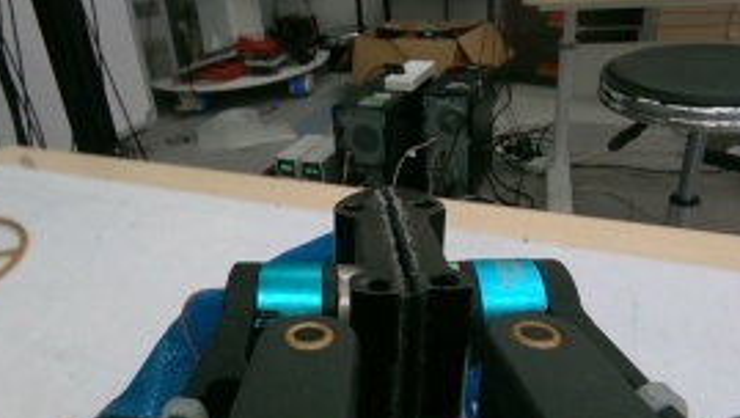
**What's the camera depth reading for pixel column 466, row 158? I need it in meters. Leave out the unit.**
1.83

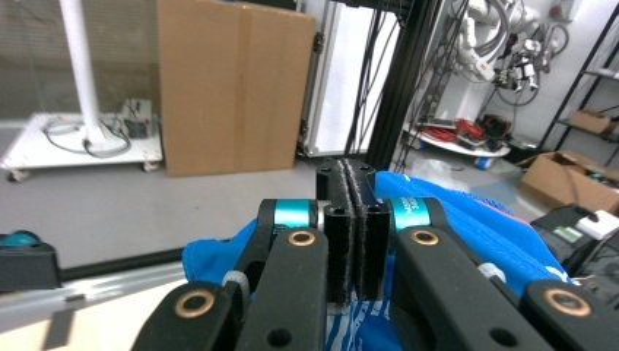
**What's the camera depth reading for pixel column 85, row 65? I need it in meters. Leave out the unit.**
1.60

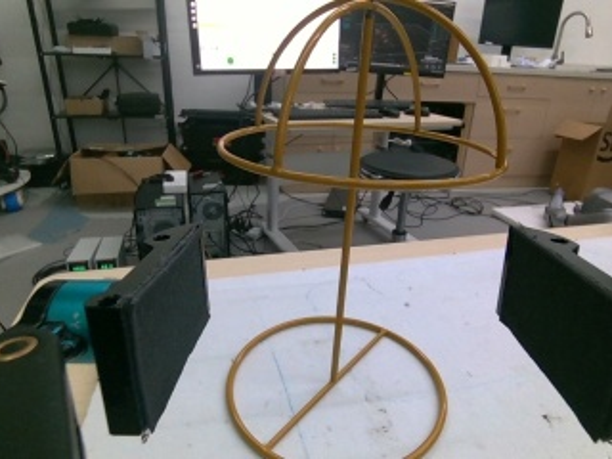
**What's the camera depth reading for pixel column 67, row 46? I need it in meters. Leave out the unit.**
2.73

